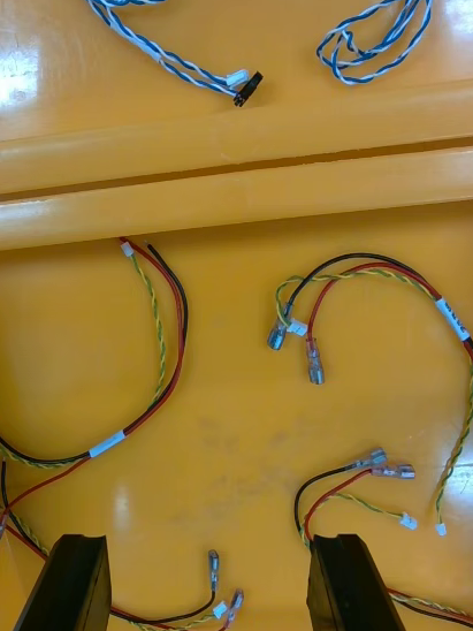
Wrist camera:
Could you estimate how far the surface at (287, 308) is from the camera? 0.211 metres
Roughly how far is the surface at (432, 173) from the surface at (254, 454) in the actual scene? 0.158 metres
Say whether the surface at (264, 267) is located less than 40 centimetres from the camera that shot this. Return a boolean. true
